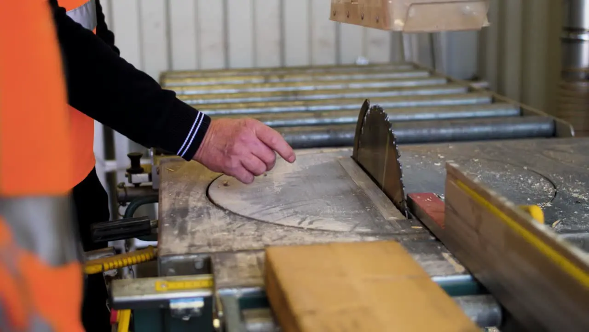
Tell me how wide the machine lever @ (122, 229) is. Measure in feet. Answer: 0.1
